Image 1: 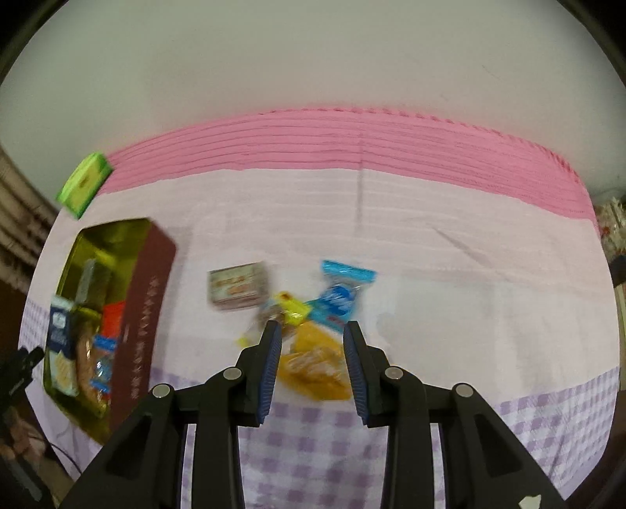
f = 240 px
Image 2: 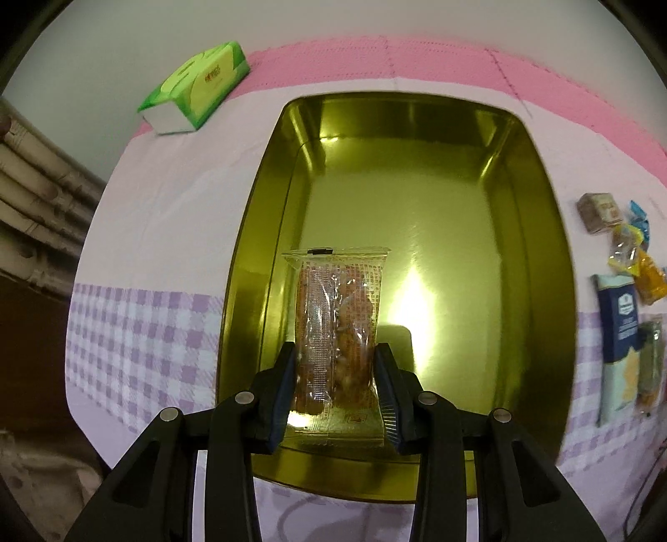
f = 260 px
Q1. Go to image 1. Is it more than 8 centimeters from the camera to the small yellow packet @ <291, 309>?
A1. yes

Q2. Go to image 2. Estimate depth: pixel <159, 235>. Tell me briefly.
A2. Its depth is about 19.9 centimeters.

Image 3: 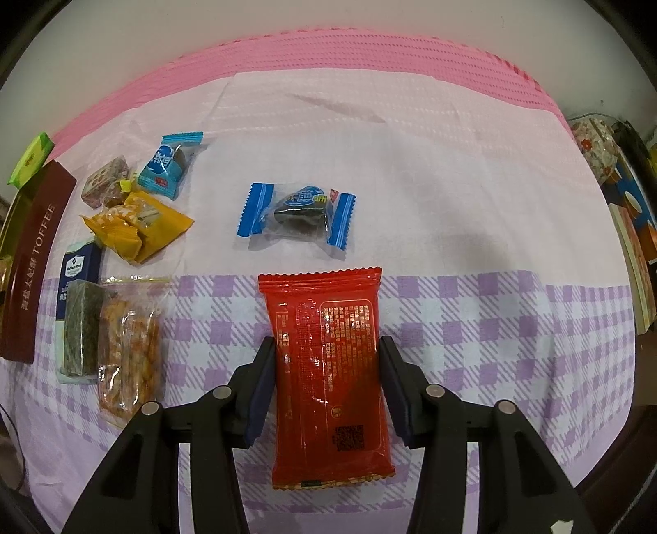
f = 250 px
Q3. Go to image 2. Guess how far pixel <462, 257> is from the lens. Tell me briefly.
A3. Approximately 15.3 centimeters.

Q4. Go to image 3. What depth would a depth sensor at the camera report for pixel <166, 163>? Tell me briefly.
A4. Roughly 14.2 centimeters from the viewpoint.

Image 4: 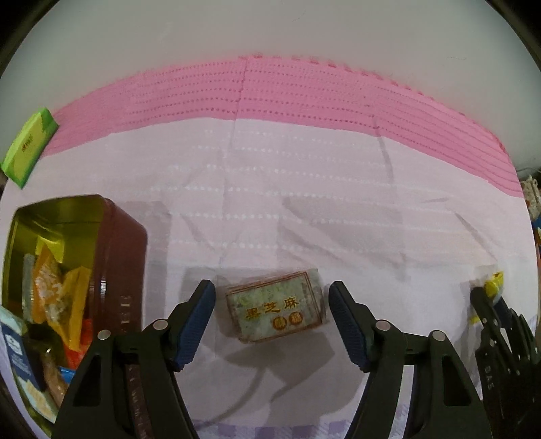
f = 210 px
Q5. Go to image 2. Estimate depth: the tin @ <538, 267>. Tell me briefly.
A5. About 14.1 centimeters.

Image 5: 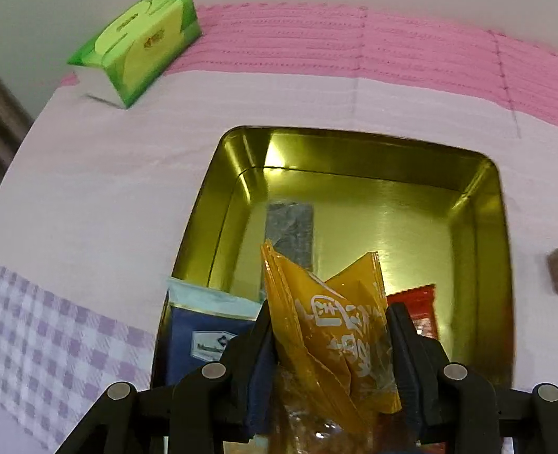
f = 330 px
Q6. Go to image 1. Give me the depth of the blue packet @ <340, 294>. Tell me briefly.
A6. Estimated at 17.9 centimeters.

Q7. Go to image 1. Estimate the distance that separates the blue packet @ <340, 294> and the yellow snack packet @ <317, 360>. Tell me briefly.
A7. 5.3 centimeters

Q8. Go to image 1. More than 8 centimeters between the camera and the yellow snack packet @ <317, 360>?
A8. yes

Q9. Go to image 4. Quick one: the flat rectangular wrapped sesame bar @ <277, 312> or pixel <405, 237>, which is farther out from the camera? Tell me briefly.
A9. That would be pixel <405, 237>.

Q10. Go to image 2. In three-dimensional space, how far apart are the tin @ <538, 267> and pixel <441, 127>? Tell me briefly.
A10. Somewhere around 12.8 centimeters.

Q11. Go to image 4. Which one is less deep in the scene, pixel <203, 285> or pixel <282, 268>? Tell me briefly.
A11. Pixel <203, 285> sits closer.

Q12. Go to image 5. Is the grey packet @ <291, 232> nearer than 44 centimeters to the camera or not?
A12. yes

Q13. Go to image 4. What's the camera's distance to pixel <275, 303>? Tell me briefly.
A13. About 10.5 centimeters.

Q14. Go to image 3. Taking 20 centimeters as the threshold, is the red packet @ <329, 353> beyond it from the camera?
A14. no

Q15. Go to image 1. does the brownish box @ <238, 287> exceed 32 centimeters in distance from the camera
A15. no

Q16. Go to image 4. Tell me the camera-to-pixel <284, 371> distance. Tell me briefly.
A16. Somewhere near 11.1 centimeters.

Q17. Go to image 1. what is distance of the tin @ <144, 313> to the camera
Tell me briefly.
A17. Estimated at 18.6 centimeters.

